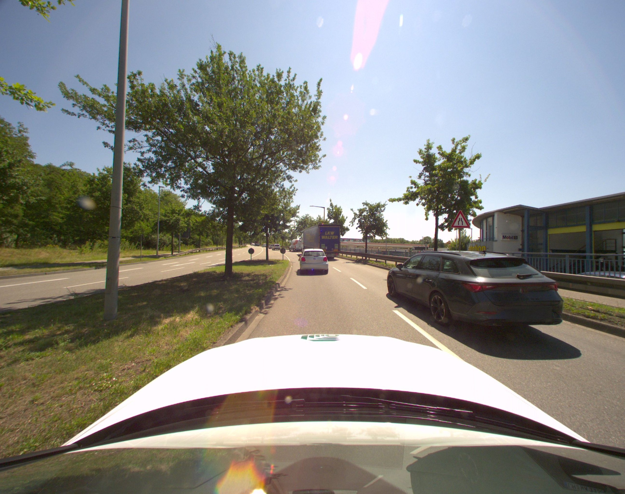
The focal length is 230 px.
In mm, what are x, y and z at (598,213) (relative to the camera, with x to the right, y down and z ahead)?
(20411, -2324, 16954)

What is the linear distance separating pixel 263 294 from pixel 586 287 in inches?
297

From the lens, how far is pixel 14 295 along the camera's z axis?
7.94 m

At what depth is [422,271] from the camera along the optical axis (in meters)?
5.51

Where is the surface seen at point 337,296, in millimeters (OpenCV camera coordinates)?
(644, 1555, 7263)

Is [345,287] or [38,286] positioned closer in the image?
[345,287]

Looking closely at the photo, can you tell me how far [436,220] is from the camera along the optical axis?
1214 centimetres

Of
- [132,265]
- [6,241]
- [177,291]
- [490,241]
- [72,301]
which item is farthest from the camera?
[6,241]

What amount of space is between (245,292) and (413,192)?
996 centimetres

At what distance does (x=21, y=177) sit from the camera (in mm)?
13618

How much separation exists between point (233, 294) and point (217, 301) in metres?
0.85

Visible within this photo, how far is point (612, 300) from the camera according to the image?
20.5 feet

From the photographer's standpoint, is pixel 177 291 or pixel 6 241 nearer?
pixel 177 291

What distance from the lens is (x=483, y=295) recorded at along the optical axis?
365 cm

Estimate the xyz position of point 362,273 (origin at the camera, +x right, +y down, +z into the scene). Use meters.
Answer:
(2.60, 1.58, 13.48)

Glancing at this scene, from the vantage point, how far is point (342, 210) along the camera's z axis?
3579 cm

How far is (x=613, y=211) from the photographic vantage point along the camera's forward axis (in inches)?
636

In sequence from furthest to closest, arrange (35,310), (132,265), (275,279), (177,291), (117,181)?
(132,265)
(275,279)
(177,291)
(35,310)
(117,181)

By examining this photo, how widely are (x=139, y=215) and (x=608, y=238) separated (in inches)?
1720

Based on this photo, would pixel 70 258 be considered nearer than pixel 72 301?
No

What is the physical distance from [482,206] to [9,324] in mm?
16427

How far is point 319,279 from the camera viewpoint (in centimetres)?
1118

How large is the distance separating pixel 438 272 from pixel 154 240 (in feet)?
154
